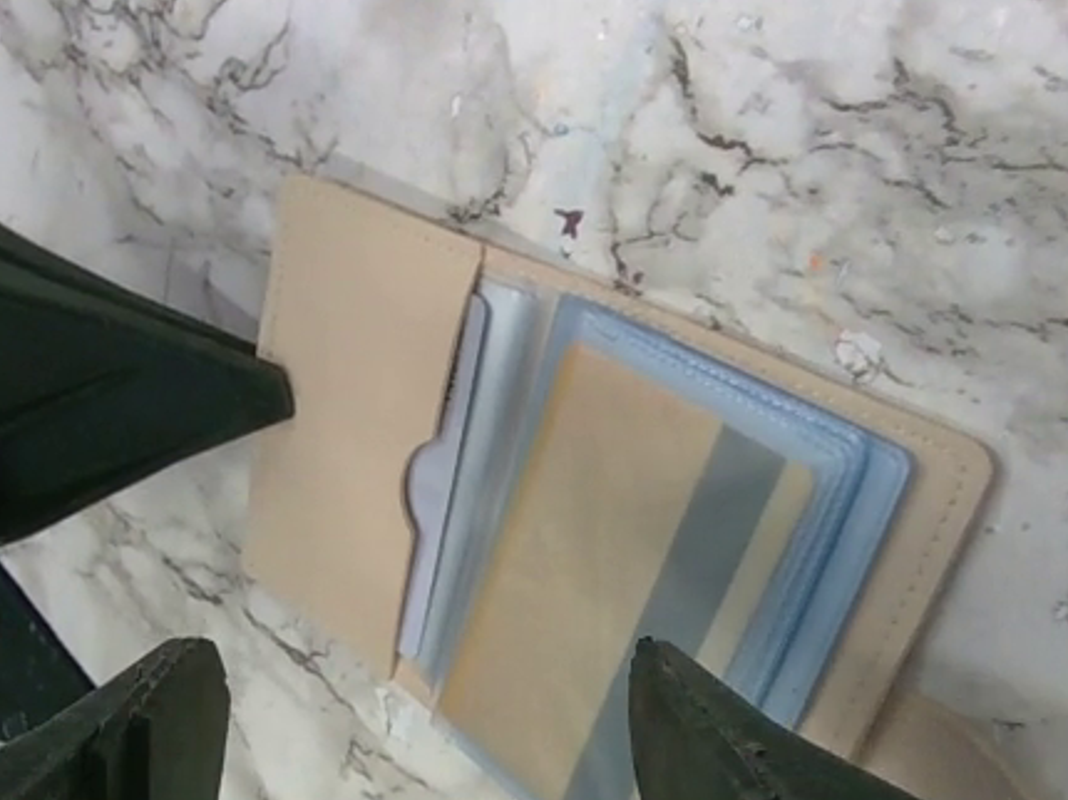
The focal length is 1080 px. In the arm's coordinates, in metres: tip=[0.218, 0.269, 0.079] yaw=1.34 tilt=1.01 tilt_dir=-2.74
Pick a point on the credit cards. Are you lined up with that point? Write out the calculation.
Credit cards: at (619, 570)
Going straight down, the gripper lands at: (682, 594)
Offset right in the picture ≈ -0.013 m
Offset up in the picture ≈ 0.003 m
Picture right, in the arm's axes = (cos(yaw), sin(yaw)) = (cos(1.34), sin(1.34)) = (0.229, 0.973)
Picture up, in the arm's axes = (-sin(yaw), cos(yaw)) = (-0.973, 0.229)
Move = offset right · picture right + offset up · picture up = -0.013 · (0.229, 0.973) + 0.003 · (-0.973, 0.229) = (-0.006, -0.012) m
New position = tip + move = (0.218, 0.269) + (-0.006, -0.012) = (0.212, 0.257) m
Length of the move = √((-0.006)² + (-0.012)²) = 0.013 m
Lined up (within 0.02 m)? 0.013 < 0.02, so yes
